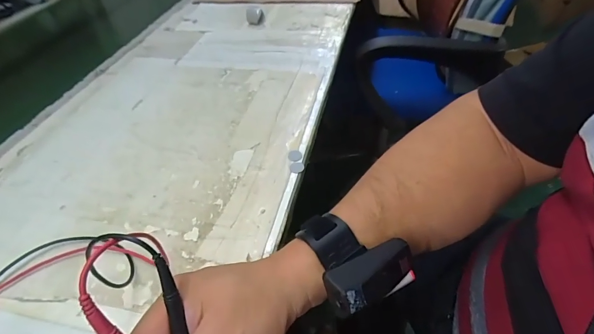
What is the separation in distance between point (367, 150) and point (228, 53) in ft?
2.508

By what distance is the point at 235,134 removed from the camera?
1.597 ft

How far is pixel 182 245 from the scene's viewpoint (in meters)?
0.360

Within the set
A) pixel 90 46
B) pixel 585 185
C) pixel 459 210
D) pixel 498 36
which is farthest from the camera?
pixel 90 46

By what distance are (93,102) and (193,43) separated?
23.1 centimetres

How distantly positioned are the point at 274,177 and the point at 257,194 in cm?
3.2

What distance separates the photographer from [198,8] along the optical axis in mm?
823

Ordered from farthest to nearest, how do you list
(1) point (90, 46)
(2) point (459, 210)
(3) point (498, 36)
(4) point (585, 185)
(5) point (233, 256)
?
(1) point (90, 46), (3) point (498, 36), (5) point (233, 256), (2) point (459, 210), (4) point (585, 185)

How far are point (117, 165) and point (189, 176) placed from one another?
0.334 feet

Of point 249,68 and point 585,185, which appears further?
point 249,68

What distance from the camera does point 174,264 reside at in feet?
1.135

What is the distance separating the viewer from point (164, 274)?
223 millimetres

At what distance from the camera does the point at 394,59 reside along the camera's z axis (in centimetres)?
79.0

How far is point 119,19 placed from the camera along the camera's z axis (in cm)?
113.0

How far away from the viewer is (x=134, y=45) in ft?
2.394

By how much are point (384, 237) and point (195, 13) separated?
0.721 metres

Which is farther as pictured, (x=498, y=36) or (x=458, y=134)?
(x=498, y=36)

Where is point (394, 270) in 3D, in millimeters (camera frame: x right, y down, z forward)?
(69, 73, 244)

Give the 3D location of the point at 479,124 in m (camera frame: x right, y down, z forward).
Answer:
(0.155, -0.036, 0.293)

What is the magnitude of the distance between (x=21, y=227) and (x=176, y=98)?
0.911 feet

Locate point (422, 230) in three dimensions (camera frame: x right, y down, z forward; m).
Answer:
(0.104, 0.053, 0.287)

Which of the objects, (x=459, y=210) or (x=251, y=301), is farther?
(x=459, y=210)

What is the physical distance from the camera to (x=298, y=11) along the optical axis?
770mm
